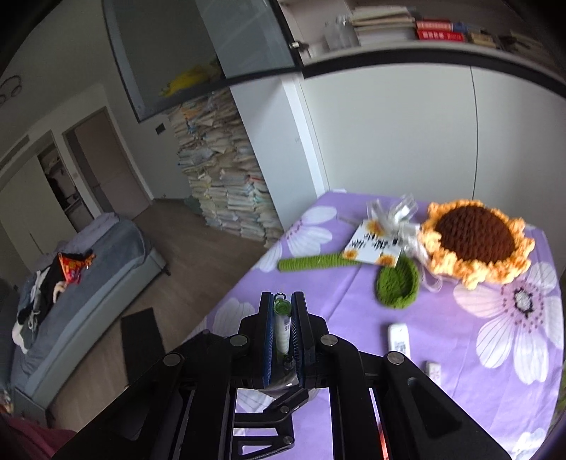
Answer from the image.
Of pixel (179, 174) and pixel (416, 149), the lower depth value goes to pixel (416, 149).
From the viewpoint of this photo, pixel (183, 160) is 4 ft away.
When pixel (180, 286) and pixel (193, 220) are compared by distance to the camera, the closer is pixel (180, 286).
